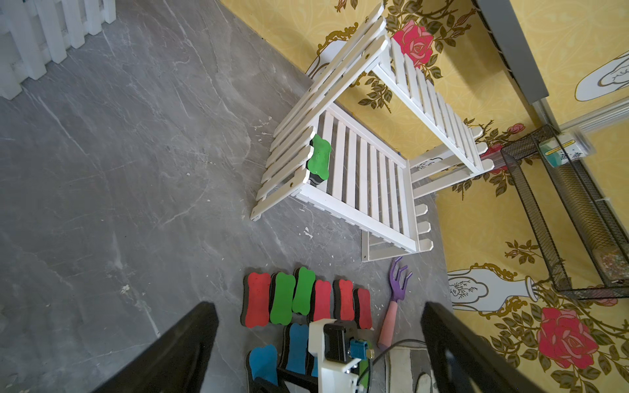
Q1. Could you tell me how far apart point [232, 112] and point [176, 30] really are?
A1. ~178mm

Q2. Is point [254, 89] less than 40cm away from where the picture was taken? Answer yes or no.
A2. No

